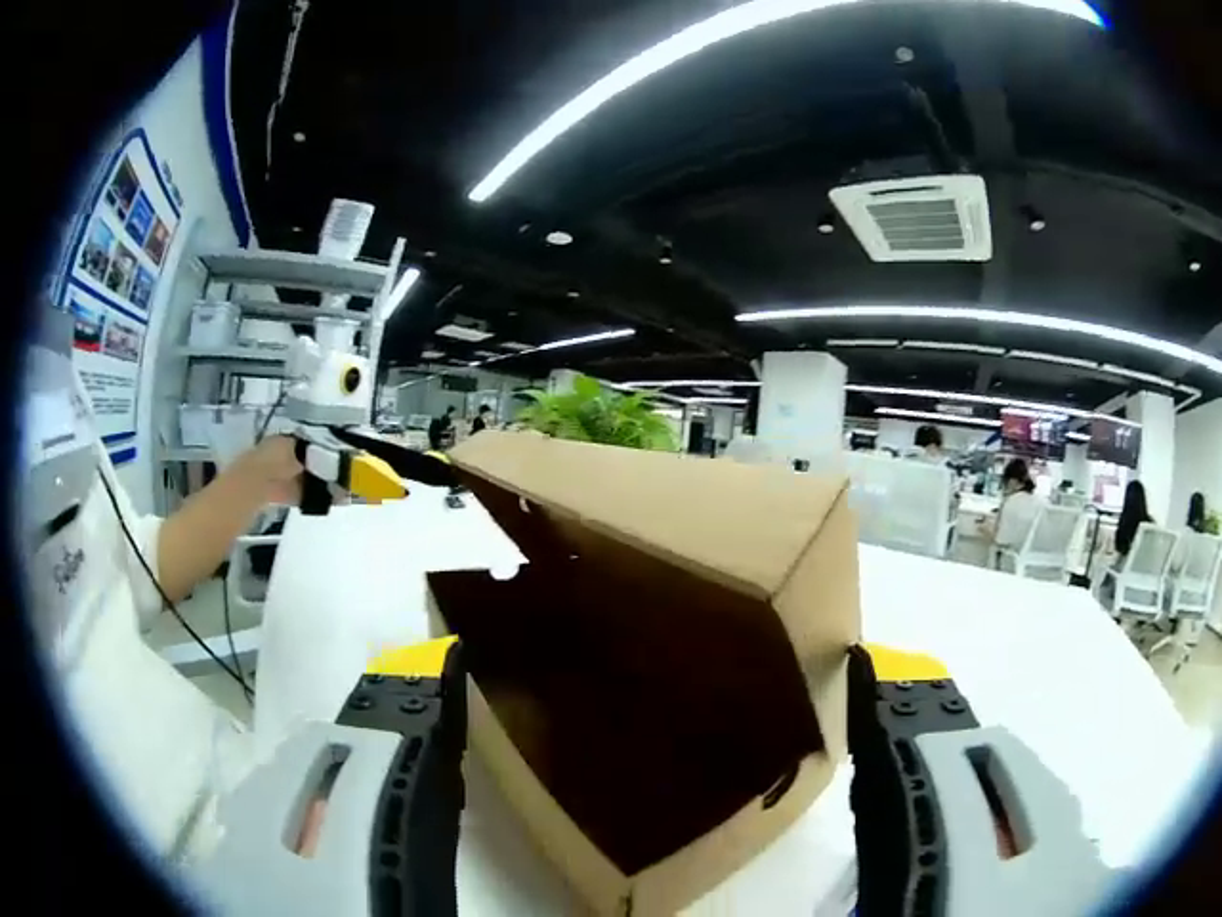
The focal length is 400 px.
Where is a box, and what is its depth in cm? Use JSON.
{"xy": [659, 692], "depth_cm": 29.5}
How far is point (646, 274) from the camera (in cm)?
367.6
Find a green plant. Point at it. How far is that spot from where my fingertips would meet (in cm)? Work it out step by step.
Where the fingertips would meet: pixel (676, 629), depth: about 12.8 cm
Green plant: pixel (592, 411), depth: about 84.0 cm
Ahead = object depth - fingertip depth = 84.0 - 12.8 = 71.2 cm
Right of the fingertips: about -11.7 cm
Down from the fingertips: about -16.7 cm
Distance = sqrt(ahead^2 + right^2 + down^2) = sqrt(71.2^2 + (-11.7)^2 + (-16.7)^2) = 74.1 cm
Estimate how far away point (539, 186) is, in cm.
238.0
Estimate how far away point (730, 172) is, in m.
2.026
